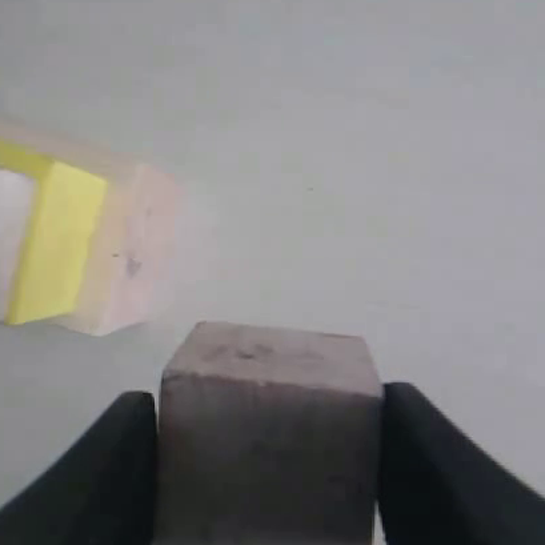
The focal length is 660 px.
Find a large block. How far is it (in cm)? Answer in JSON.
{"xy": [269, 412], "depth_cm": 10.5}
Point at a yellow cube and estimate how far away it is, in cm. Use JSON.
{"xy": [68, 200], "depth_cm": 24.0}
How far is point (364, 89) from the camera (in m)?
0.35
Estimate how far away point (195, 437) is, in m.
0.11
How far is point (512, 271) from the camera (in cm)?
34.0
